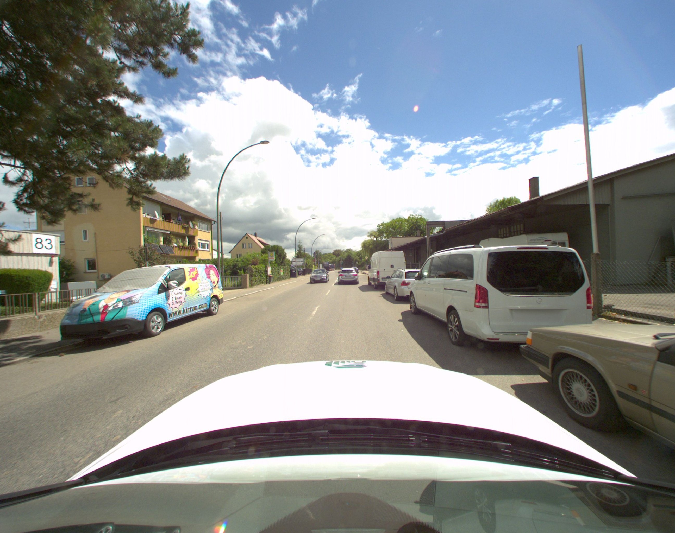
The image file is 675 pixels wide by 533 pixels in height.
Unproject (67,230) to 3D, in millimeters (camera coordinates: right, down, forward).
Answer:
(-26561, -3261, 24430)

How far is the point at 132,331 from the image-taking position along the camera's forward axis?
577 centimetres

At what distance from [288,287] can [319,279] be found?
17.5 feet

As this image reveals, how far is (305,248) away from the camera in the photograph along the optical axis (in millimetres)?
64060

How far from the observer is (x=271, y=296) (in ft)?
46.3

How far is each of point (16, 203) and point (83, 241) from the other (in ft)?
76.6

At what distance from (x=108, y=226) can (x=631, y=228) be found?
3831cm

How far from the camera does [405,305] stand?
9.65 metres

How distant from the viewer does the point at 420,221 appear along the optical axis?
66.4 m

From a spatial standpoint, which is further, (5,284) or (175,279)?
(5,284)

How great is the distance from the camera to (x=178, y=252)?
3022 centimetres

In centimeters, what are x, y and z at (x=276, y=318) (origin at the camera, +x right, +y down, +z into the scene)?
(-199, 162, 765)

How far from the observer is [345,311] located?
8551 millimetres

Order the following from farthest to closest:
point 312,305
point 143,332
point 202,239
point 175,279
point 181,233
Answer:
point 202,239, point 181,233, point 312,305, point 175,279, point 143,332

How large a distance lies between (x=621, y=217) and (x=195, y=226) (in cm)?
3974

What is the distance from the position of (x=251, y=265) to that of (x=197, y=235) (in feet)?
49.3

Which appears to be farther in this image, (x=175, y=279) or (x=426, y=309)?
(x=175, y=279)

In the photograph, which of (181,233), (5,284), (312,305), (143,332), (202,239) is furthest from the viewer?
(202,239)

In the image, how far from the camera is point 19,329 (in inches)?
257

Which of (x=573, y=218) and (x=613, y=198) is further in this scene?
(x=573, y=218)

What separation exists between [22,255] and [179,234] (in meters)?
16.8

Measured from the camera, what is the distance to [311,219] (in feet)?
140

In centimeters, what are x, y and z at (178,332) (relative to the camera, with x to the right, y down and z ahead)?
(-415, 169, 641)
